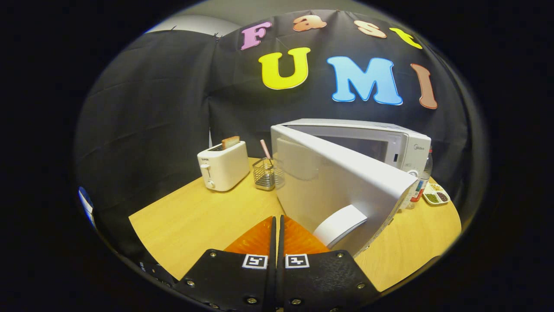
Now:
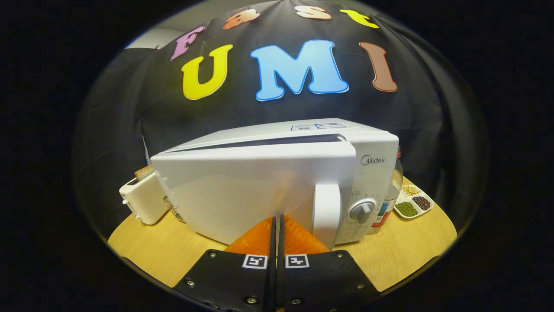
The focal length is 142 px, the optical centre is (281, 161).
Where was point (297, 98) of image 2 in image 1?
[364, 104]
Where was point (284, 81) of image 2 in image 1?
[355, 89]
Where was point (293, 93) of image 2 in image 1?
[362, 99]
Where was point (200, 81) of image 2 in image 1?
[281, 74]
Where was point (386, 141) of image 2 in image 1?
[423, 139]
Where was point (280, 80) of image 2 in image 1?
[352, 87]
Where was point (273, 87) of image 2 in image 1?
[347, 92]
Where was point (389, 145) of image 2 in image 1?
[425, 141]
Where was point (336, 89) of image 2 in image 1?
[394, 102]
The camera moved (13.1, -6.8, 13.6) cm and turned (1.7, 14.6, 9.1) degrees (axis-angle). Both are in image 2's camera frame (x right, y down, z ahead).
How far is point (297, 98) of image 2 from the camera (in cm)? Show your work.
Match in image 1: (364, 104)
Lens distortion: too large to triangulate
Estimated depth ≈ 46.3 cm
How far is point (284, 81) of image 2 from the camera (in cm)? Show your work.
Match in image 1: (355, 89)
Lens distortion: too large to triangulate
Estimated depth ≈ 44.4 cm
